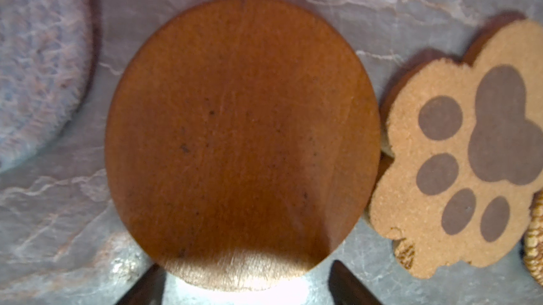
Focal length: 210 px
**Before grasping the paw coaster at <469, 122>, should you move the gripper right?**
Yes.

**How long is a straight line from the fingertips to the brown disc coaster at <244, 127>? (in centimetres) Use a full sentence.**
The separation between the fingertips and the brown disc coaster at <244, 127> measures 6.1 centimetres.

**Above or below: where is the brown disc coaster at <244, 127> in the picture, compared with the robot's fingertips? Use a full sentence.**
The brown disc coaster at <244, 127> appears above the robot's fingertips in the picture.

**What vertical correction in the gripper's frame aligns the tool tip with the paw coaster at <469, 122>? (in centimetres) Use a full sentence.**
The up/down move of the end effector in its own frame that lines it up with the paw coaster at <469, 122> is 5.3 centimetres up.

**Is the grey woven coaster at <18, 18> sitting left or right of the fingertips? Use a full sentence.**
For alignment with the grey woven coaster at <18, 18>, the direction of travel is left.

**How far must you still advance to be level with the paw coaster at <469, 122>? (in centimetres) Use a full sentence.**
Moving straight along its axis, the tool tip reaches the level of the paw coaster at <469, 122> after 3.6 centimetres.

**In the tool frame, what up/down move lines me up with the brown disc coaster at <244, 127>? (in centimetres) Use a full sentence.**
The TCP, moving up or down in the gripper's frame to center on the brown disc coaster at <244, 127>, needs to go 5.9 centimetres up.

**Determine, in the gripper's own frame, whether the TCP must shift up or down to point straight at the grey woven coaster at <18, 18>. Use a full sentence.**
In the gripper's frame, pointing straight at the grey woven coaster at <18, 18> requires the gripper to move up.

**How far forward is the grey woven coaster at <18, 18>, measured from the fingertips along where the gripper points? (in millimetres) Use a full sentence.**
Depth-wise, along the approach, the grey woven coaster at <18, 18> lies in front of the fingers by 18 millimetres.

